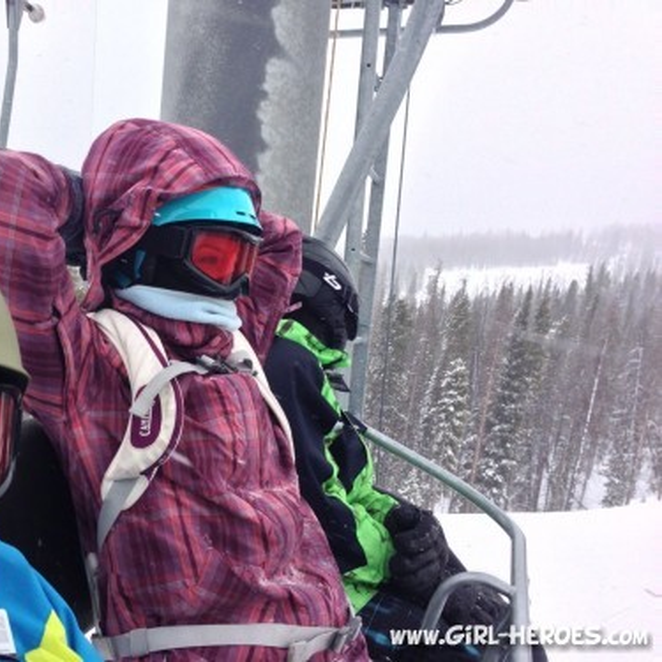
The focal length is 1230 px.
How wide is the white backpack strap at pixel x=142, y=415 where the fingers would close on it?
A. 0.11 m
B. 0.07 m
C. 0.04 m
B
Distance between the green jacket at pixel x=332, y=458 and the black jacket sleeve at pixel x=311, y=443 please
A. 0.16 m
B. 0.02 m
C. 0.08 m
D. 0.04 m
A
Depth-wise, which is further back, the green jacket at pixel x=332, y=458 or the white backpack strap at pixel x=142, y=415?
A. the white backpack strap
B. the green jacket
B
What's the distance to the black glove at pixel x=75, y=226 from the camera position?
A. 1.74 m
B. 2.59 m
A
